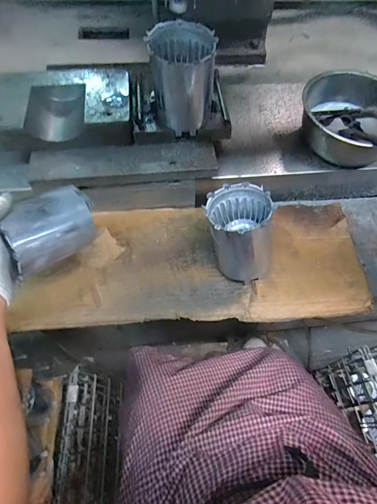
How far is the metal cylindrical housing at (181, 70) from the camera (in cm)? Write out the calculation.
Edge pixels: (172, 20), (194, 135)
Real size: about 17.7 cm
Apparent size = sqrt((194 - 172)^2 + (135 - 20)^2) = 117 px
Focal length: about 330 px
Depth = focal length * real size / apparent size = 330 * 17.7 / 117 = 49.9 cm
